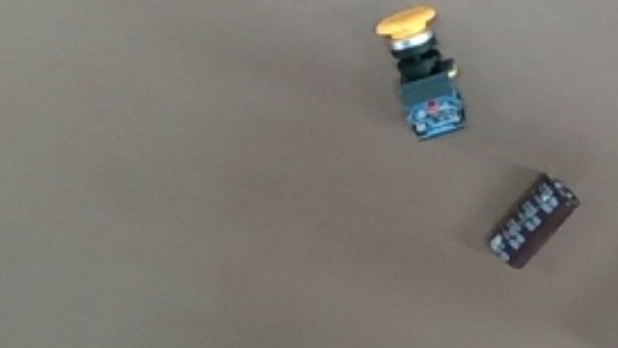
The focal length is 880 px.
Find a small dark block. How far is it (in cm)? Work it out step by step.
Pixel: (546, 202)
Edges: (500, 256), (563, 185)
Span in the image = sqrt((563 - 500)**2 + (256 - 185)**2) = 95 px
Physical span ~ 6.3 cm
Distance from the camera = focal length * physical span / span in the image = 880 * 6.3 / 95 = 58.4 cm
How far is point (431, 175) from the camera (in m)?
0.598
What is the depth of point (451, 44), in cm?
57.8
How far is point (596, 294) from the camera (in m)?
0.617
